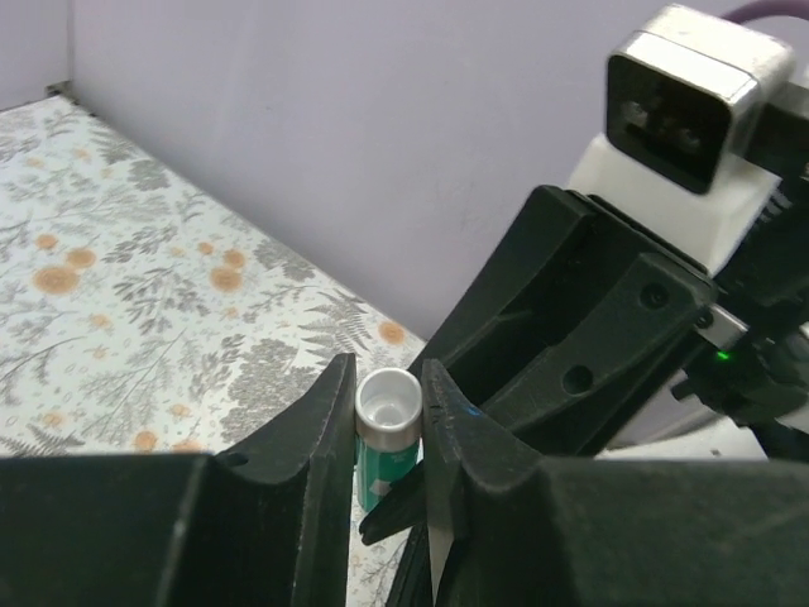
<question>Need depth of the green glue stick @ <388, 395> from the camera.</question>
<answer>12.0cm</answer>
